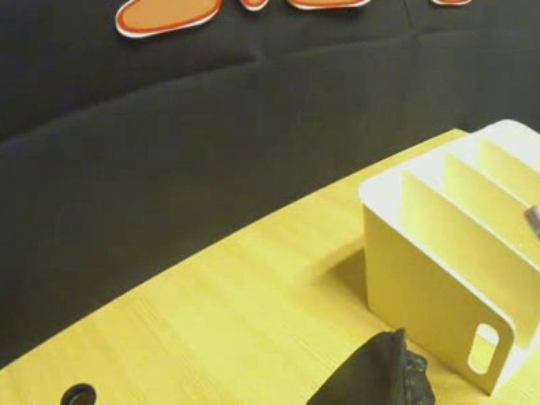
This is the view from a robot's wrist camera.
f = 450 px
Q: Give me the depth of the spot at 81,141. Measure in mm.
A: 518 mm from the camera.
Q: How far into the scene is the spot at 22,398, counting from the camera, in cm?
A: 52.8 cm from the camera.
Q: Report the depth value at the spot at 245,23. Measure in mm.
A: Looks like 545 mm.
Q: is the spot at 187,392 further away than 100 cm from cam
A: no
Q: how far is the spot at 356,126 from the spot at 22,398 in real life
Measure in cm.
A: My estimate is 76.7 cm.
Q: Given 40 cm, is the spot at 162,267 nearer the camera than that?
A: no
